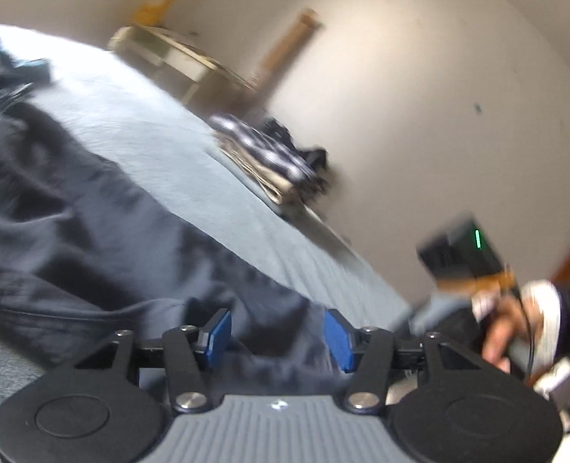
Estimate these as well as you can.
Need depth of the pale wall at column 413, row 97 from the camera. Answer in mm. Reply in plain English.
The pale wall at column 413, row 97 has a depth from the camera of 1499mm.

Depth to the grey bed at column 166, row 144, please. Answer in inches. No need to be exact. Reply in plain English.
The grey bed at column 166, row 144 has a depth from the camera of 19in.

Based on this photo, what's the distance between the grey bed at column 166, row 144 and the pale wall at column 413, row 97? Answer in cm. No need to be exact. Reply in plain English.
A string stretched from the grey bed at column 166, row 144 to the pale wall at column 413, row 97 would measure 156cm.

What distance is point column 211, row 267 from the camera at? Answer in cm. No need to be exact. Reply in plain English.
The distance from the camera to point column 211, row 267 is 27cm.

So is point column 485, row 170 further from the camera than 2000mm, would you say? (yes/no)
No

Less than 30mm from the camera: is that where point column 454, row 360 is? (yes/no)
No

